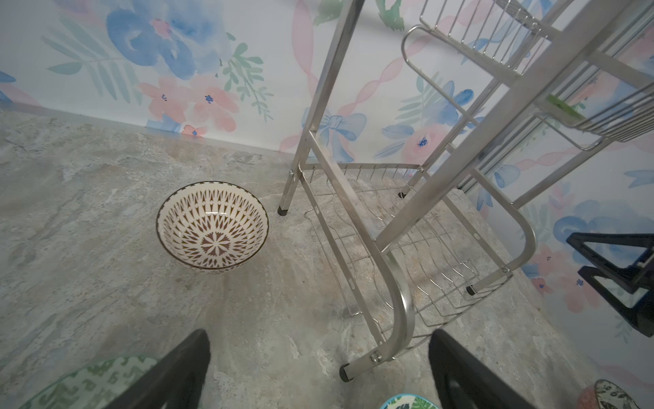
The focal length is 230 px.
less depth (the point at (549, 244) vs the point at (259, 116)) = the point at (259, 116)
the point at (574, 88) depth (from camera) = 53.1 centimetres
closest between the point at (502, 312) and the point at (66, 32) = the point at (66, 32)
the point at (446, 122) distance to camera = 56.3 centimetres
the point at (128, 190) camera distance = 30.2 centimetres
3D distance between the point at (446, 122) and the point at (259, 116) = 44.4 centimetres
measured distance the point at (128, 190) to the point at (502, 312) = 64.8 centimetres
